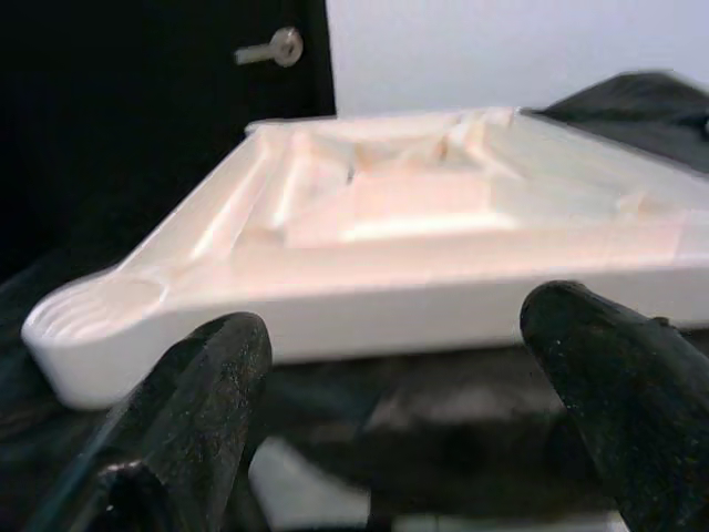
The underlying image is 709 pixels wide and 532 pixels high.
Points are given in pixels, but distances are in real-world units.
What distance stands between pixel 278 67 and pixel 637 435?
902 mm

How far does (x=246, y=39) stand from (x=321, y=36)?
0.17m

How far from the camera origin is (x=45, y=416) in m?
0.17

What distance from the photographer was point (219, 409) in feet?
0.24

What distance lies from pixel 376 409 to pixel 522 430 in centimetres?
5.3

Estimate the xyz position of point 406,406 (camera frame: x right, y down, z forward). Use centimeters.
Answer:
(1.5, 5.1, 16.3)

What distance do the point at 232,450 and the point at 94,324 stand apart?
113mm

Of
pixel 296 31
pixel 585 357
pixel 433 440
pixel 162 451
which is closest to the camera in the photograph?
pixel 162 451

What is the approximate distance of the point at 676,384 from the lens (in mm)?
62

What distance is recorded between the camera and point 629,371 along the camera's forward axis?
2.73 inches

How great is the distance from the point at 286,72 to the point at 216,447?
0.88 meters

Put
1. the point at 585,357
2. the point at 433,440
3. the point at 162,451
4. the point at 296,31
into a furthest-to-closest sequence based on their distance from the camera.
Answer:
the point at 296,31
the point at 433,440
the point at 585,357
the point at 162,451

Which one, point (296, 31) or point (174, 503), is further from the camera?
point (296, 31)

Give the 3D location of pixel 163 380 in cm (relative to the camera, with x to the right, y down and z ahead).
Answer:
(-3.1, 1.8, 6.9)

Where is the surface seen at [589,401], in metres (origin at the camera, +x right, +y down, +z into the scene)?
(0.040, 0.024, 0.079)

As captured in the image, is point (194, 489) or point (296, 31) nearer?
point (194, 489)

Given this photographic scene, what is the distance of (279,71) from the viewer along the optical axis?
0.85 metres

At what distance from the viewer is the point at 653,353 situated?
68 mm

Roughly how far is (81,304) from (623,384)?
0.588 ft

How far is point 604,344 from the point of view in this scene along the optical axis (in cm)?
7.5

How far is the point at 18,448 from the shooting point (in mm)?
163

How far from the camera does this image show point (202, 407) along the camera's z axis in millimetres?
68

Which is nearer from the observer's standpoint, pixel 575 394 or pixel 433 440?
pixel 575 394
